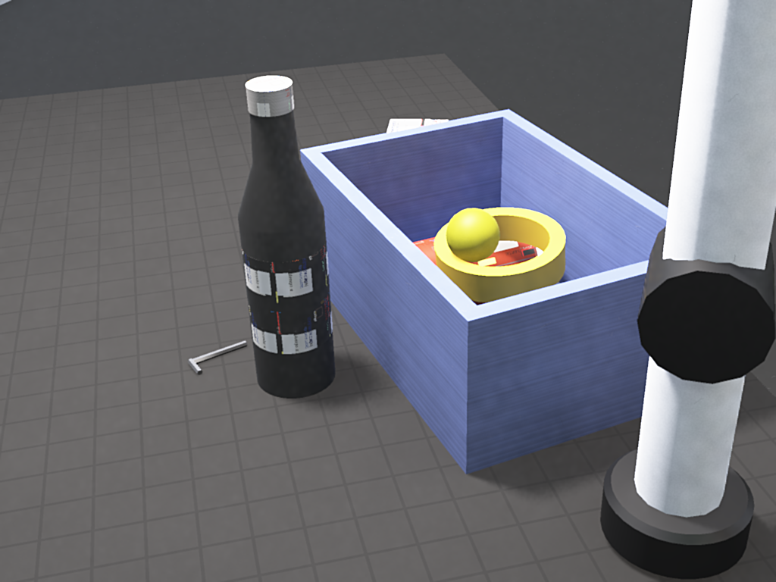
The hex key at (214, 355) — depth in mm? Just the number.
790
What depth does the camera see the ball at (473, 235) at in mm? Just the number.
723
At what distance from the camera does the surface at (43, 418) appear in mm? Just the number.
731
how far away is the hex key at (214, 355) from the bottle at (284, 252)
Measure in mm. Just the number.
149
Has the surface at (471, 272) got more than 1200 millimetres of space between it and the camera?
Nope.
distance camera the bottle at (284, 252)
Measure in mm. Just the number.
681
